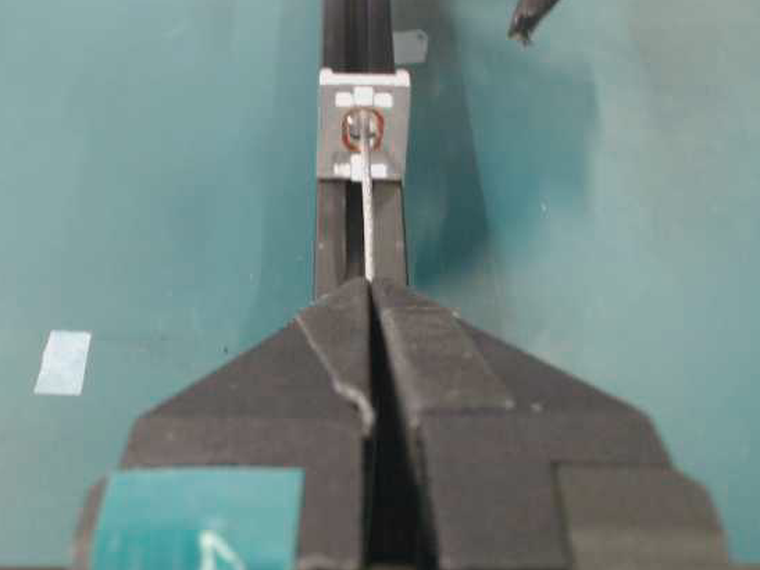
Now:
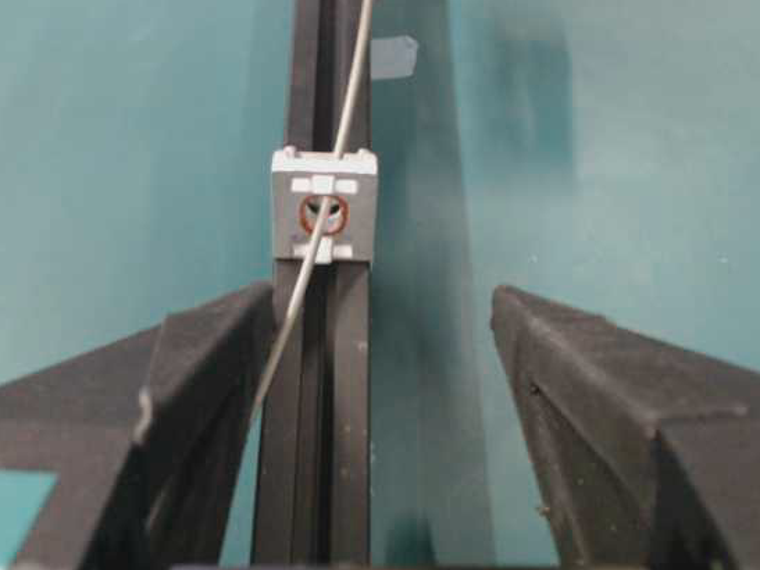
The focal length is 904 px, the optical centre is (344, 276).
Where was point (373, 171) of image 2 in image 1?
[406, 84]
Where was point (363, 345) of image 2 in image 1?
[399, 244]
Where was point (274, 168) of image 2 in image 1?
[321, 82]
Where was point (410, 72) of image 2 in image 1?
[422, 59]
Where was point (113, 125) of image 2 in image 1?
[155, 102]
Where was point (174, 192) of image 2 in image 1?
[213, 156]
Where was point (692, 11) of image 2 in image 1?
[675, 7]
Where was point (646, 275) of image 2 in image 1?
[646, 220]
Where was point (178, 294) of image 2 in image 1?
[221, 238]
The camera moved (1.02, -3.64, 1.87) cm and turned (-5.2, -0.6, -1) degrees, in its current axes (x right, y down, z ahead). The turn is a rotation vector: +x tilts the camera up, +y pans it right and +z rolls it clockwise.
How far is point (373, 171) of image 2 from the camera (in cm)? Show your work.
Same point in image 1: (406, 84)
Lens distortion: small
With the camera's turn undone = (406, 84) rotated by (5.2, 0.6, 1) degrees = (421, -3)
Shift in y = -3 - 171 = -174 px
Pixels from centre = -3 - 276 = -279 px
Depth = (focal length · move down - pixels from centre · move ahead) / shift = (904 · (-3.64) - (-279) · 1.87) / (-174) = (-3290.56 - (-521.73)) / (-174) = -2768.83 / (-174) = 15.9 cm
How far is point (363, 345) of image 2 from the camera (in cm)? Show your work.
Same point in image 1: (399, 244)
Lens distortion: small
With the camera's turn undone = (399, 244) rotated by (5.2, 0.6, 1) degrees = (410, 162)
Shift in y = 162 - 345 = -183 px
Pixels from centre = 162 - 276 = -114 px
Depth = (focal length · move down - pixels from centre · move ahead) / shift = (904 · (-3.64) - (-114) · 1.87) / (-183) = (-3290.56 - (-213.18)) / (-183) = -3077.38 / (-183) = 16.8 cm
